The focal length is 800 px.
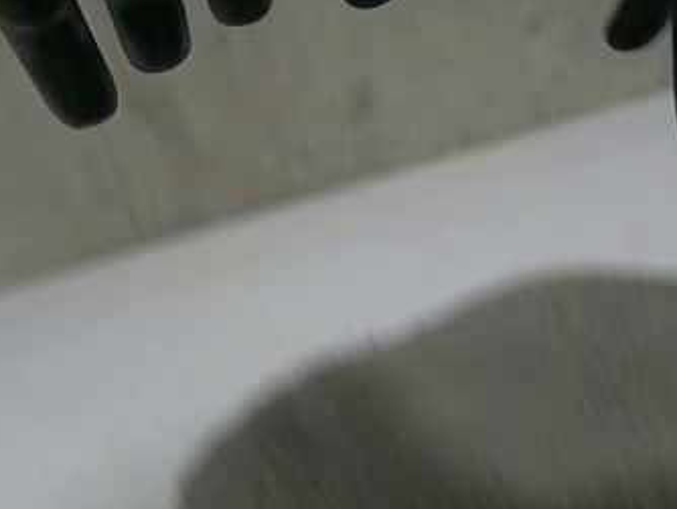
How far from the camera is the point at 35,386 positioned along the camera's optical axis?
0.530 metres

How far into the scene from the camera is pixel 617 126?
70.6 cm

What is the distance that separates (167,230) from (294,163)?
125 millimetres

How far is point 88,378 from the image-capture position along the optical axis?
519mm

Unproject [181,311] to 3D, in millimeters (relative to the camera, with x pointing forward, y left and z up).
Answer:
(585, 113, -42)

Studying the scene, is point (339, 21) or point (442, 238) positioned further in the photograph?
point (339, 21)

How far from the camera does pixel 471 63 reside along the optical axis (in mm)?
763

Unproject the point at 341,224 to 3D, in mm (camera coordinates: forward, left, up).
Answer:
(662, -4, 25)

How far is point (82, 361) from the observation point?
0.548 meters

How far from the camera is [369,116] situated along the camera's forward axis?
0.733 m

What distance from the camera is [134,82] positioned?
65.4 cm

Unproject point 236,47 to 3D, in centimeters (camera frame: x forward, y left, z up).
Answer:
(67.9, 8.4, 17.2)

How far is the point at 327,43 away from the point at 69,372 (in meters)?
0.356

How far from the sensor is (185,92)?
671 millimetres

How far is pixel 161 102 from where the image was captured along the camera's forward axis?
2.180 feet

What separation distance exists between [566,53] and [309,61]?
10.85 inches

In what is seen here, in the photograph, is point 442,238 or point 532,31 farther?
point 532,31

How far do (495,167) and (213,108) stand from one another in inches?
9.64

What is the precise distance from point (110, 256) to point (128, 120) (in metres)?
0.112

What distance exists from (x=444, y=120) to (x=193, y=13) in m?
0.250
